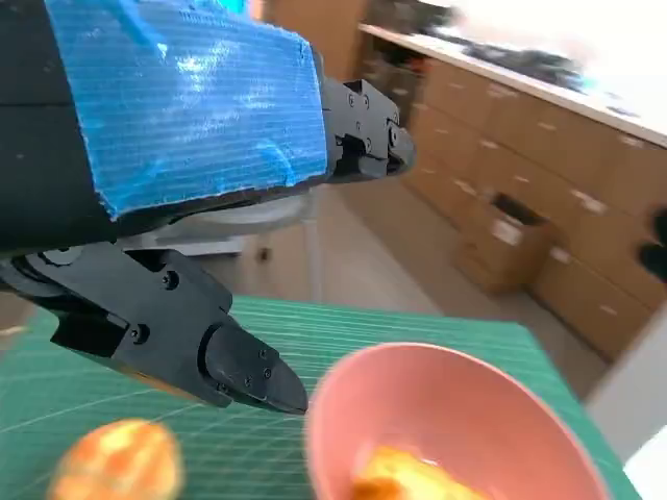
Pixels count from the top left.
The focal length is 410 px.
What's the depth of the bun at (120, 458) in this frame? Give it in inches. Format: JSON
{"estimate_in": 10.5}
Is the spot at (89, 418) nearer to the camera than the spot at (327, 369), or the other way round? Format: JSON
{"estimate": "spot at (89, 418)"}
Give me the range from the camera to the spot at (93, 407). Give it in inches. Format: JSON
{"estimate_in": 13.2}
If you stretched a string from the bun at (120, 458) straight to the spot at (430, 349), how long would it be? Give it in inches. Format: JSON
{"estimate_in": 9.5}
